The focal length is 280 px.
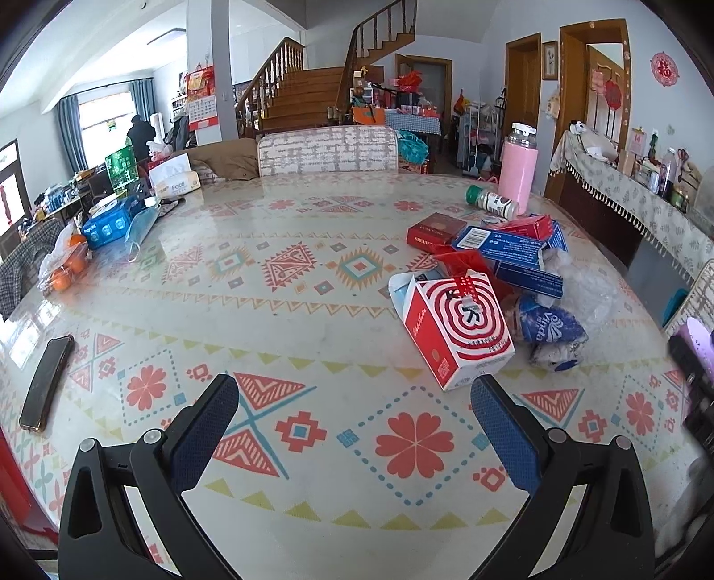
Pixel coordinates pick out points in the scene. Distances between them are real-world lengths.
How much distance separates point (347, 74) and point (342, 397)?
11.054 feet

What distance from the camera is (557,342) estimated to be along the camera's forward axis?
0.190m

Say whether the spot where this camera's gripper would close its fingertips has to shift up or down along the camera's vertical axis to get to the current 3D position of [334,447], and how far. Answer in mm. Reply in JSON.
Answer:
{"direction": "down", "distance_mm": 71}

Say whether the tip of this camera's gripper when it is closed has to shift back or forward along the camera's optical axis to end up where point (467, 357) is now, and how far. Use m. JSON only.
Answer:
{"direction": "forward", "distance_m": 0.044}

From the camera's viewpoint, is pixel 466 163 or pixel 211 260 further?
pixel 466 163

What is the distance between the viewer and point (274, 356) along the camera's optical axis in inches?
9.24

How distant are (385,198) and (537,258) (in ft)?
1.203

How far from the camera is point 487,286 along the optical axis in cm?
21.2

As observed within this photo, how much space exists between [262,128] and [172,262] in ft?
12.384

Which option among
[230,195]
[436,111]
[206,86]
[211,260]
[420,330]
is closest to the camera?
[420,330]

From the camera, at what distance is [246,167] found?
72.6 centimetres

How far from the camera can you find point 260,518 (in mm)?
127

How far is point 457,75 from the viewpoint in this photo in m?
3.321

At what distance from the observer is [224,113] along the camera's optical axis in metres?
2.103

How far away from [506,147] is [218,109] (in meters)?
2.774

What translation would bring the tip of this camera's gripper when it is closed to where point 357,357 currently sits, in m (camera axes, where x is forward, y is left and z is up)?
(0.102, -0.002, -0.017)

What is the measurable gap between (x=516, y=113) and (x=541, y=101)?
955mm

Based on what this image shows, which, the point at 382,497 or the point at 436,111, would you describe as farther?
the point at 436,111

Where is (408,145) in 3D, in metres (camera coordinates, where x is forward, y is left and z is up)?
(2.230, -0.489, 1.396)

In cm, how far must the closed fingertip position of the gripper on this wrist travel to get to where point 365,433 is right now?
8.0

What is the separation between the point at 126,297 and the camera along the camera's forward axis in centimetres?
30.8

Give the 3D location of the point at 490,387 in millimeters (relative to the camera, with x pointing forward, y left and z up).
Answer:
(94, -53, -36)

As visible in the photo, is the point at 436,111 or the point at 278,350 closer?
the point at 278,350

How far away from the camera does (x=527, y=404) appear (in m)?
0.182

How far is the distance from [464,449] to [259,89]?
4.251 meters

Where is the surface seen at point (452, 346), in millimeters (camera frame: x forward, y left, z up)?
(180, -67, -35)

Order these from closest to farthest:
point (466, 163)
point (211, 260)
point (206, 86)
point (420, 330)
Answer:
1. point (420, 330)
2. point (211, 260)
3. point (206, 86)
4. point (466, 163)
